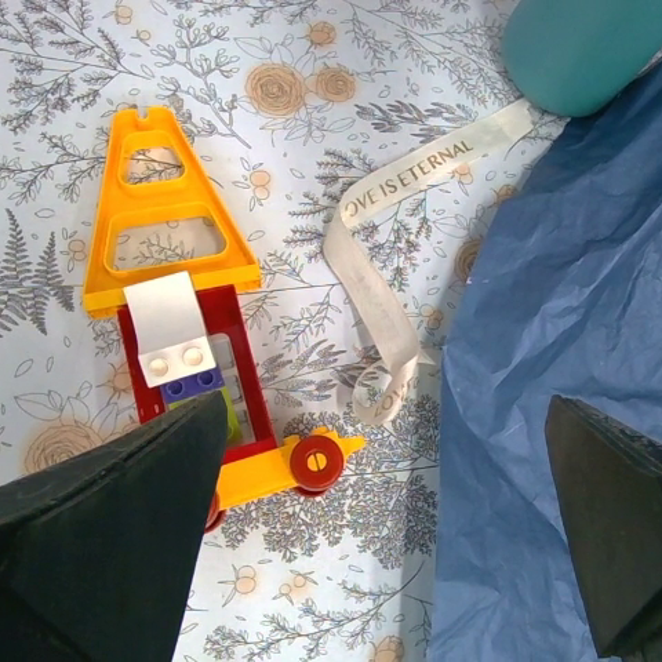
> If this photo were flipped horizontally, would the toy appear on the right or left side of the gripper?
Right.
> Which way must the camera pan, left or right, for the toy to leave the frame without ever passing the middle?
Right.
